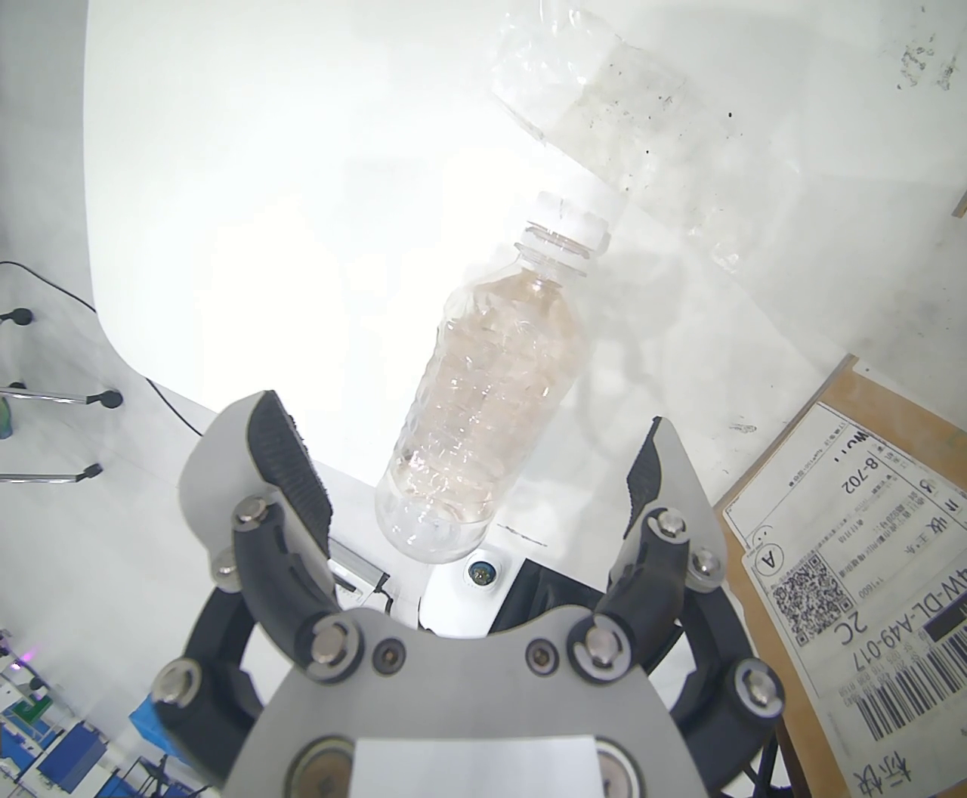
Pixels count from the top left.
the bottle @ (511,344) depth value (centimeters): 15.2
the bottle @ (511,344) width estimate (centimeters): 6.3
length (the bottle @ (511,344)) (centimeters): 17.3
